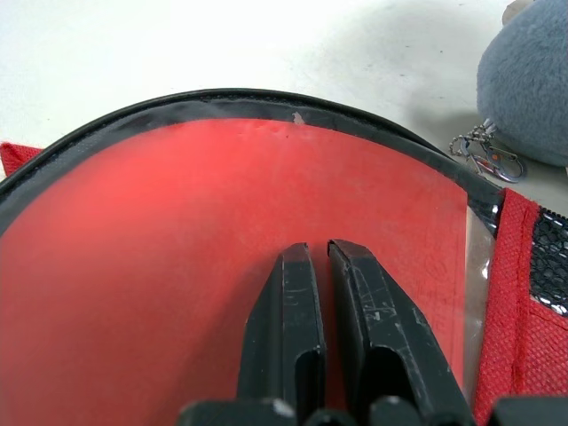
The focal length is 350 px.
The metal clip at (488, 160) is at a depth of 15.3 centimeters.
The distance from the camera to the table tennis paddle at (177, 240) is 10.9 centimeters.
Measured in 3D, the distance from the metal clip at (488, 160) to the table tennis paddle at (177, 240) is 13.5 centimeters.
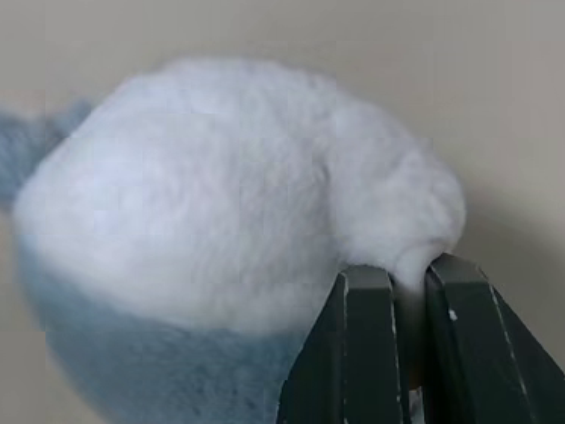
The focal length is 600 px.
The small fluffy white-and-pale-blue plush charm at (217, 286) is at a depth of 9.3 centimeters.
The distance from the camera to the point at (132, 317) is 9.5 centimeters.
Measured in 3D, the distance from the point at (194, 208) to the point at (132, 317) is 2.0 centimeters.
